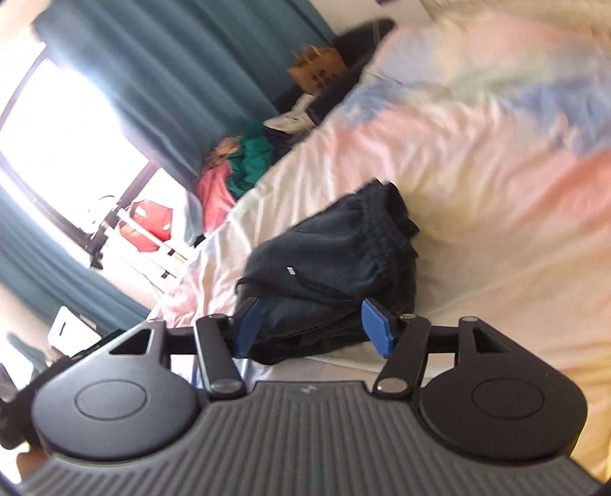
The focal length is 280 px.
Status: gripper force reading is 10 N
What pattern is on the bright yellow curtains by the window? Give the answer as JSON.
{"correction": "The curtains by the window are blue-grey, not bright yellow, and look plain."}
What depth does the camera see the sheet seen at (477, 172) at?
The image puts the sheet seen at (477, 172) at a depth of 0.39 metres.
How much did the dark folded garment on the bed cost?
The photo doesn't show what the garment cost, so I can't tell.
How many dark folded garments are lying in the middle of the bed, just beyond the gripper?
Just one
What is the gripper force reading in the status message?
The gripper force reading is 10 N.
